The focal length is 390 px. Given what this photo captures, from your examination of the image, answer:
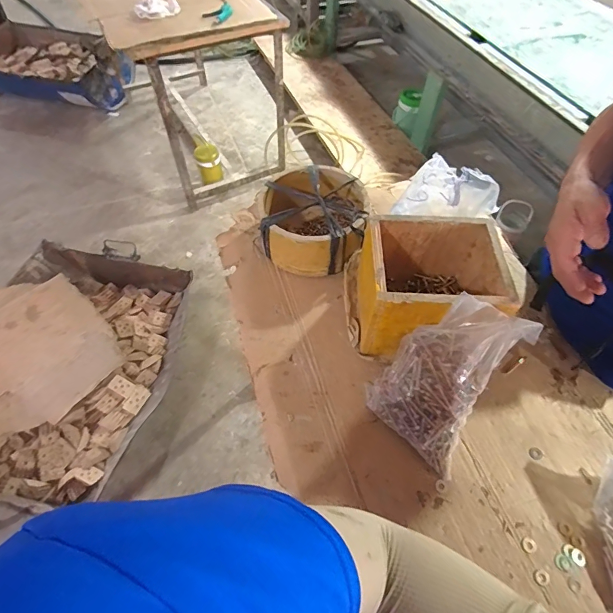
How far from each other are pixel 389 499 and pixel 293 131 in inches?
88.44

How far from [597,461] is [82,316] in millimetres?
1511

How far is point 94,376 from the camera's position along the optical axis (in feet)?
4.358

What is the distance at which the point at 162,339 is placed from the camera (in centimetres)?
150.5

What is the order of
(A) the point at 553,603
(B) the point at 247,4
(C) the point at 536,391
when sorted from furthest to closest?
(B) the point at 247,4 > (C) the point at 536,391 > (A) the point at 553,603

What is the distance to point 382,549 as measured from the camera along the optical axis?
27.4 cm

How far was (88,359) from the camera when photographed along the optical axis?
1347 millimetres

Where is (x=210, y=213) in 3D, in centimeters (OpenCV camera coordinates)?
(-52.1, -50.5, 210.1)

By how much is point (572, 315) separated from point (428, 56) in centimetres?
189.2

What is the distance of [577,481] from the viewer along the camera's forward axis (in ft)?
1.943

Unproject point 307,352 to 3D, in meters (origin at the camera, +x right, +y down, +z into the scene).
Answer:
(0.002, 0.084, 0.703)

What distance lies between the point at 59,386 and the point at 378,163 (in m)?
1.876

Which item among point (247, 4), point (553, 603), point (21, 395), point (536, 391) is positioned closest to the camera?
point (553, 603)

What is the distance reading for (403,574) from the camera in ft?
0.875

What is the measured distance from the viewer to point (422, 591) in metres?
0.259

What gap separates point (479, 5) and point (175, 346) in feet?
7.874

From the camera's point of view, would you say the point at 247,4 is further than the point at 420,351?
Yes

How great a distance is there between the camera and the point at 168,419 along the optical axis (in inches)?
57.13

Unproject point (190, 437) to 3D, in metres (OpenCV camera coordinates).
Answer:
(-0.429, 0.484, 1.432)

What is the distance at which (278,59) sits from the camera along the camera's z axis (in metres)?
1.749

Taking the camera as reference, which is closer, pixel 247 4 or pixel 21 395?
pixel 21 395

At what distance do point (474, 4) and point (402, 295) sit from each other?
240.9cm

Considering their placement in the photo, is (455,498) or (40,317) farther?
(40,317)
